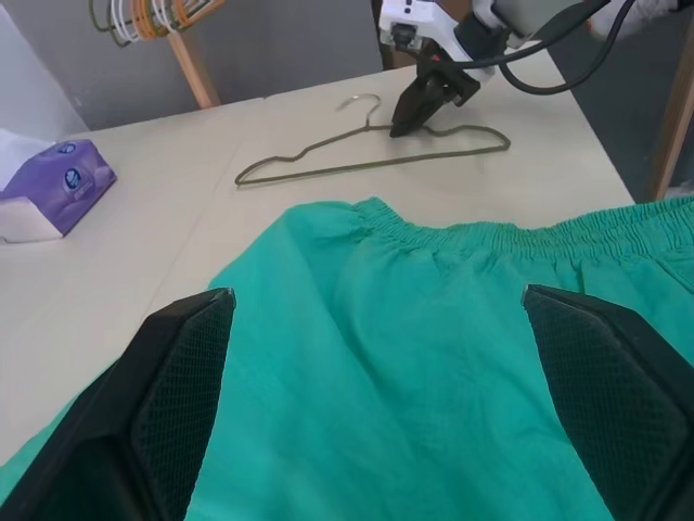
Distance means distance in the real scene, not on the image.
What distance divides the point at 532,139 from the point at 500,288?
21.4 cm

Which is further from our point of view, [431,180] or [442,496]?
[431,180]

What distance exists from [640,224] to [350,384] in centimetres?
20.1

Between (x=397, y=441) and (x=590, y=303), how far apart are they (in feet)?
0.462

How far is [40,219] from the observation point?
0.497m

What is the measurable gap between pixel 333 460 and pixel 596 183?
281 millimetres

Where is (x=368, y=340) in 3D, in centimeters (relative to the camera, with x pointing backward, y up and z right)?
(-24.1, -4.3, 1.1)

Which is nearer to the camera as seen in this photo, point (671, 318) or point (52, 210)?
point (671, 318)

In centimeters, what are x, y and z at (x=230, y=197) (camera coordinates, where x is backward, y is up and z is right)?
(-46.8, 7.4, -12.9)

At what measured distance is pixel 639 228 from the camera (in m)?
0.258

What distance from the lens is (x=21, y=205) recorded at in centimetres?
48.9

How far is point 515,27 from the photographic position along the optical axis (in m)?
0.344

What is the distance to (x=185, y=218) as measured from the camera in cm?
46.1

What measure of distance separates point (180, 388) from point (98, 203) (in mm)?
579

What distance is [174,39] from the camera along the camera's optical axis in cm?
62.8

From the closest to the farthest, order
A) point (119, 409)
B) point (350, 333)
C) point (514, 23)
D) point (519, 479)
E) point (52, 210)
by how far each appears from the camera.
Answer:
point (119, 409), point (519, 479), point (350, 333), point (514, 23), point (52, 210)

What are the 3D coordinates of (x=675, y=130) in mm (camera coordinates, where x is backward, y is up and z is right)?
(-696, 220, 534)

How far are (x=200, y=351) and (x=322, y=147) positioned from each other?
17.34 inches

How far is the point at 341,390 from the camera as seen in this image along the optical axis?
0.732 ft

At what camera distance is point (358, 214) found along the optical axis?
32.2cm

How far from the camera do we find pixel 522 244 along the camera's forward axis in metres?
0.273

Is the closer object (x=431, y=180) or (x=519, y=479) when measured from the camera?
(x=519, y=479)

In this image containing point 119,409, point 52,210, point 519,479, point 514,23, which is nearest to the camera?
point 119,409
